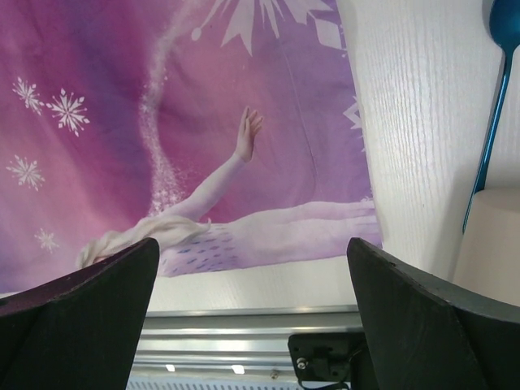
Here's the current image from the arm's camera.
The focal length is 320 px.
If you want to line up with the thin blue handle, is it a left or a right move? Answer in a sentence.
Answer: Pretty sure it's right.
If you want to line up with the spoon, is it a left or a right move? Answer in a sentence.
Answer: Pretty sure it's right.
How much approach distance remains between the fingertips and the spoon? Round it. Tell me briefly.
Answer: Still 15 cm.
